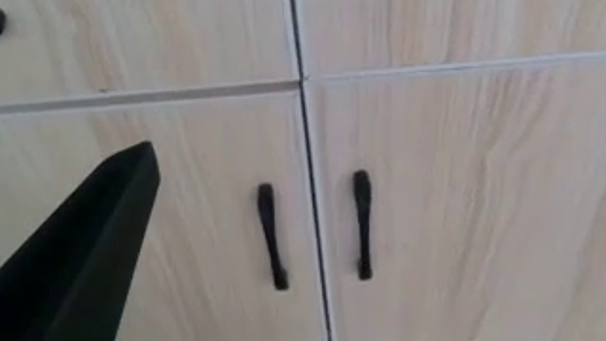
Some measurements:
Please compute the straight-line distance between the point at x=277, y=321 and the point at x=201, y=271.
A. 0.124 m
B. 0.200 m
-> A.
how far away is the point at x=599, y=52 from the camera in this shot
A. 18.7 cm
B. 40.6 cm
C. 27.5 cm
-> B.
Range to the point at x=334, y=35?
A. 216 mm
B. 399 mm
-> B.
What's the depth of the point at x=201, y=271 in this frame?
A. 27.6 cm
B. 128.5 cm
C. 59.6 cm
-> C.
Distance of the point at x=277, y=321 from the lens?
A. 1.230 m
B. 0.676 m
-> B.
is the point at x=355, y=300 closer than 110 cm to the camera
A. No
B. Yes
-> B.
